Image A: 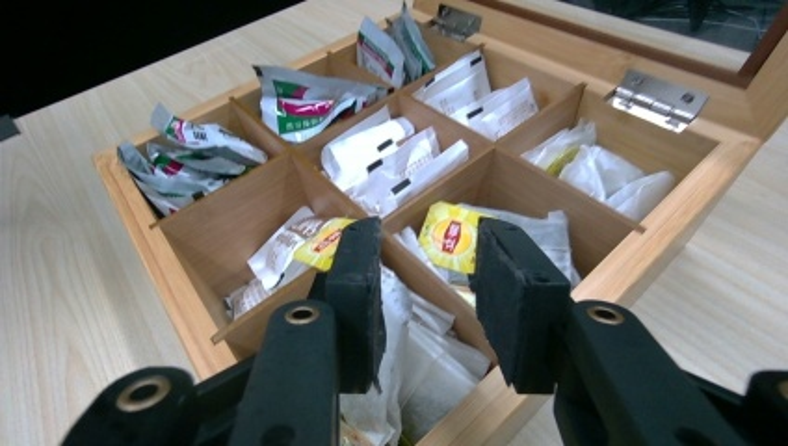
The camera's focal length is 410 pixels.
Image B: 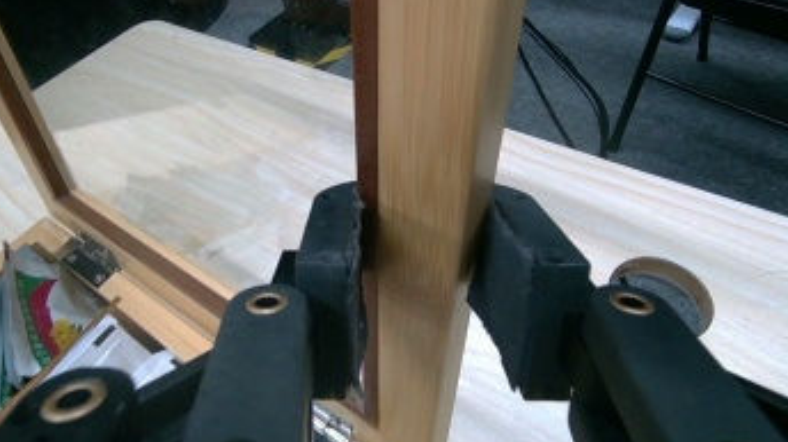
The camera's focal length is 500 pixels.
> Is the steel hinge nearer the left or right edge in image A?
right
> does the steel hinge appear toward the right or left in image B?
left
